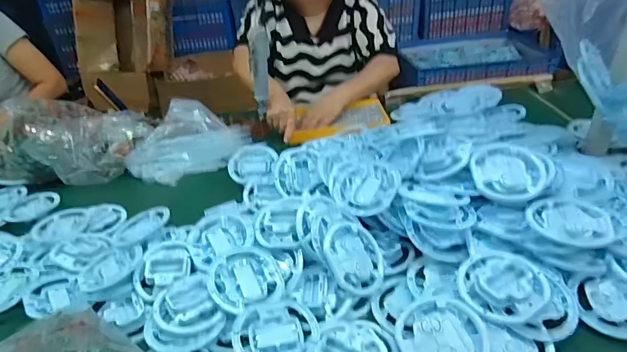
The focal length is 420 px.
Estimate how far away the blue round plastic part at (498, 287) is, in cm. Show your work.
Edges: (457, 286), (550, 286)
Actual span across the line of sight ~ 11.6 cm
Span in pixels = 550 - 457 = 93 px
Depth = focal length * actual span / span in pixels = 420 * 11.6 / 93 = 52.4 cm
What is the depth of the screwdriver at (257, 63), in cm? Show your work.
Edges: (259, 19), (259, 117)
Actual span across the line of sight ~ 22.6 cm
Span in pixels = 117 - 19 = 98 px
Depth = focal length * actual span / span in pixels = 420 * 22.6 / 98 = 96.9 cm
